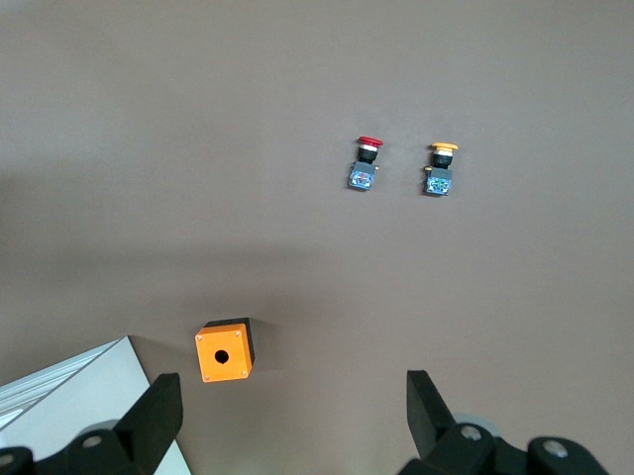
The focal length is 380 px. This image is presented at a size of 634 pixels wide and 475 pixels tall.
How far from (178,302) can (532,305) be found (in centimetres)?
58.2

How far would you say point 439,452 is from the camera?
0.319ft

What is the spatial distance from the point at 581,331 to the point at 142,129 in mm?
782

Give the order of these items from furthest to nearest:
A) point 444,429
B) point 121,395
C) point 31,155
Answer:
point 31,155 → point 121,395 → point 444,429

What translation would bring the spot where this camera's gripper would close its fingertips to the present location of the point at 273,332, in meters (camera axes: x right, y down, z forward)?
(-0.065, 0.095, 0.475)

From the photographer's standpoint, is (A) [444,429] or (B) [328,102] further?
(B) [328,102]

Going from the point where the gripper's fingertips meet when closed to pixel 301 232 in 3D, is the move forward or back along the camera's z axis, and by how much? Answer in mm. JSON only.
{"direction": "forward", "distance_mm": 452}

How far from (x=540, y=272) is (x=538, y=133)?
22.1cm

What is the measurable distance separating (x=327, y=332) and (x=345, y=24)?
0.483 metres

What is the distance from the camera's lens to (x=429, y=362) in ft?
2.099

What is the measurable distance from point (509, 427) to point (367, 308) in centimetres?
32.6

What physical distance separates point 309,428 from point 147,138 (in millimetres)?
554

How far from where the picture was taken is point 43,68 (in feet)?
1.932

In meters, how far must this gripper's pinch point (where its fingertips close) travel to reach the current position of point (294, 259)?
0.460

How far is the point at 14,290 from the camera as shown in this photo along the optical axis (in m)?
0.635

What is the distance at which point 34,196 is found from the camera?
2.020ft

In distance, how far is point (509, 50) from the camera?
0.572 metres

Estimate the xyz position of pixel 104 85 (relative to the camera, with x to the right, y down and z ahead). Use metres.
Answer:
(-0.335, -0.239, 0.591)

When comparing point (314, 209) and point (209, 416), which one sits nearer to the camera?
point (314, 209)

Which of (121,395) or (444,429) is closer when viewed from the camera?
(444,429)

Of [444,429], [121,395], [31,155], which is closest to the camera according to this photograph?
[444,429]

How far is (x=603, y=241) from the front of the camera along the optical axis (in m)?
0.607

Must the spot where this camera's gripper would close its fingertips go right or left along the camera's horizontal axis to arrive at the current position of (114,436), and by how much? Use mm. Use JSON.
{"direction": "left", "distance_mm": 46}

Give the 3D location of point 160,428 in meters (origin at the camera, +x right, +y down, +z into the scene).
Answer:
(-0.055, 0.065, 0.131)

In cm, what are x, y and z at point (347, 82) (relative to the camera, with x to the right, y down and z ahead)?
(4.2, -23.9, 58.4)

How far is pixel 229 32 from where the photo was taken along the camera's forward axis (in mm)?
577

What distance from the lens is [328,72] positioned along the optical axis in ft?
1.911
